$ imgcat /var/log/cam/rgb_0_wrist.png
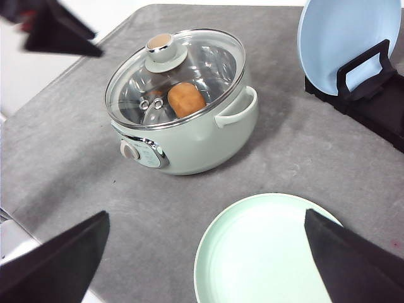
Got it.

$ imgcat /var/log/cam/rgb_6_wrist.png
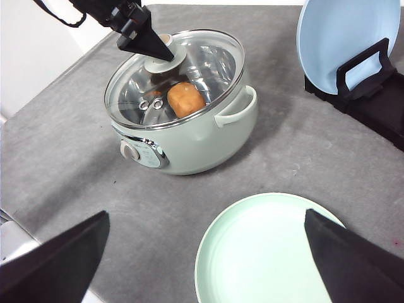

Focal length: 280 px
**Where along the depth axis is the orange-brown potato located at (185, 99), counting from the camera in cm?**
Roughly 48.1 cm

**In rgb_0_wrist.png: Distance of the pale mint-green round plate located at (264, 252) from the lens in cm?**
Roughly 37.8 cm

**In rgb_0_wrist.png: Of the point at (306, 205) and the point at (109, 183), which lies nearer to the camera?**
The point at (306, 205)

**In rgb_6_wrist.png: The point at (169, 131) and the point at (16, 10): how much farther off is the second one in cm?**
Roughly 88.5 cm

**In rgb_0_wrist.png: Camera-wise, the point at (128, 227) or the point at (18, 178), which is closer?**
The point at (128, 227)

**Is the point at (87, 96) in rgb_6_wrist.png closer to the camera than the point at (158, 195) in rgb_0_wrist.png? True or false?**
False

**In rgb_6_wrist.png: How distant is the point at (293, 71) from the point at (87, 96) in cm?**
Roughly 52.4 cm

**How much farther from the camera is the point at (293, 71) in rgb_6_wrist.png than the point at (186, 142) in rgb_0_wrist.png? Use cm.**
18.2 cm

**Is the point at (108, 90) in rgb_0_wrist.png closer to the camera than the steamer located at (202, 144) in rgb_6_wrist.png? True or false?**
False

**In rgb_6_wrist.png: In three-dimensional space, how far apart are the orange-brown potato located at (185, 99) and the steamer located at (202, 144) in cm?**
Roughly 10.3 cm

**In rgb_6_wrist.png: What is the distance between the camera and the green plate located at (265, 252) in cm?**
Roughly 37.8 cm

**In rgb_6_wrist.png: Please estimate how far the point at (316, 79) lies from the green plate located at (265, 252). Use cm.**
Roughly 28.8 cm

